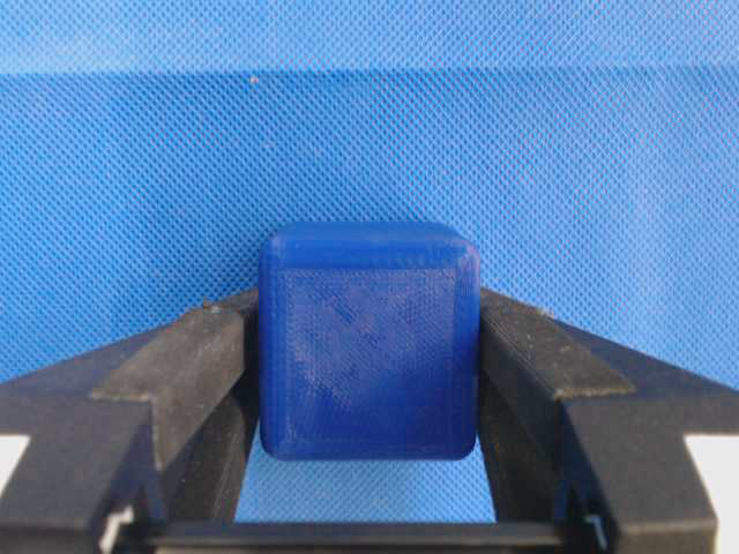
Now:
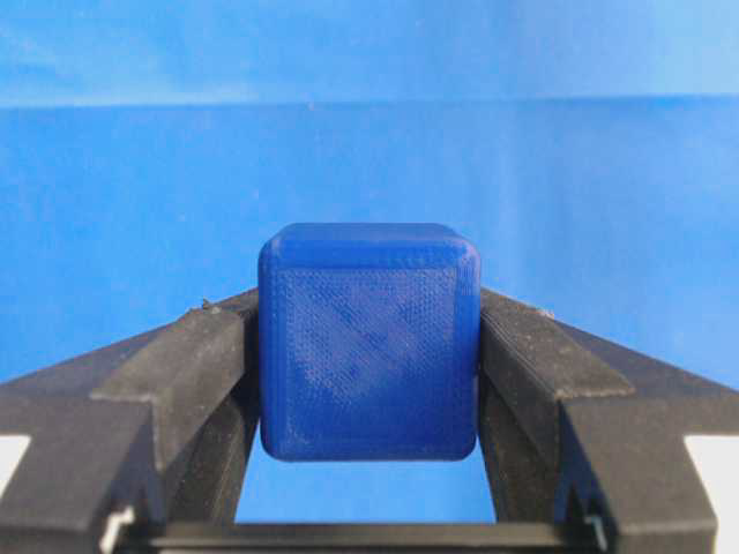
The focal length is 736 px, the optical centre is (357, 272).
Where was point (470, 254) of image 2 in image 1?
moved
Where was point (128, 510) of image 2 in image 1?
on the gripper
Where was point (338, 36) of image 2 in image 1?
out of view
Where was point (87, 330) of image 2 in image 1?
out of view
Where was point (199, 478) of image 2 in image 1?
on the gripper
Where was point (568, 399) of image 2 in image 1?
on the gripper
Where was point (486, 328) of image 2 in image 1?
on the gripper
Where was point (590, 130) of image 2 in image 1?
out of view
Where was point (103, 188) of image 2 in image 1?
out of view
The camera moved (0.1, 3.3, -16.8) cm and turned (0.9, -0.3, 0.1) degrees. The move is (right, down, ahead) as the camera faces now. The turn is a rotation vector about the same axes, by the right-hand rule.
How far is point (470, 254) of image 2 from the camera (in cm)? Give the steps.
Same point in image 1: it moved, so can't triangulate
Estimated depth ≈ 12.6 cm
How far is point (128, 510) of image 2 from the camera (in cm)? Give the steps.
Same point in image 1: it moves with the camera, so can't triangulate
Estimated depth ≈ 8.8 cm
